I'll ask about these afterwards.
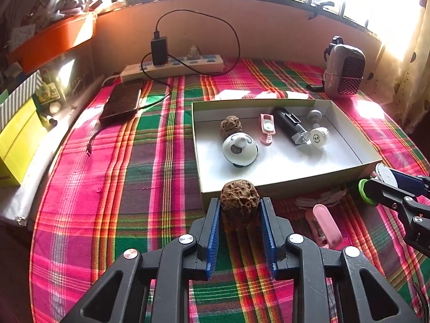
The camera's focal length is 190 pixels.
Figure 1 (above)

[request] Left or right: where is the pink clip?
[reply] Right
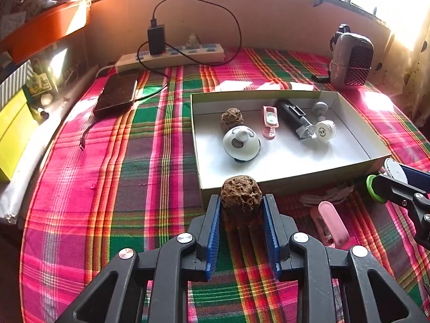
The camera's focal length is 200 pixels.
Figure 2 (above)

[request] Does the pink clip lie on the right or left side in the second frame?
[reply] Right
